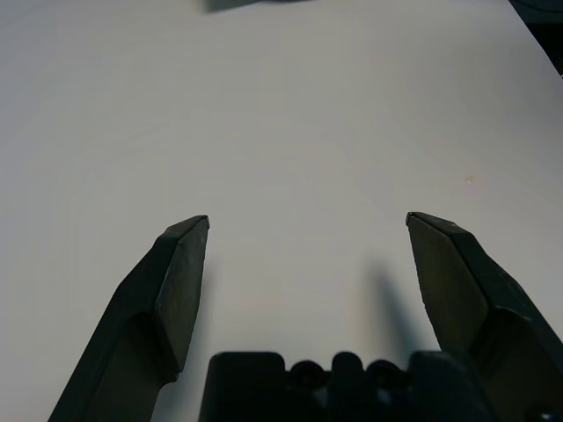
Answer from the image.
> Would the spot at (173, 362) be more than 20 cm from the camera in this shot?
No.
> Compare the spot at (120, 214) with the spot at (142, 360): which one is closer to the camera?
The spot at (142, 360) is closer.
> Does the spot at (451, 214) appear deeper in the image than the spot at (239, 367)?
Yes.
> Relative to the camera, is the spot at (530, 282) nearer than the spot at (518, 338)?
No.
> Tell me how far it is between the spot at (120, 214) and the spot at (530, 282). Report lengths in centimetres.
About 23 cm, straight-line.
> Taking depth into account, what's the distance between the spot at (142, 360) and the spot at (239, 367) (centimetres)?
About 3 cm, straight-line.
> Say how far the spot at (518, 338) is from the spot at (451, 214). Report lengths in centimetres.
Approximately 13 cm.
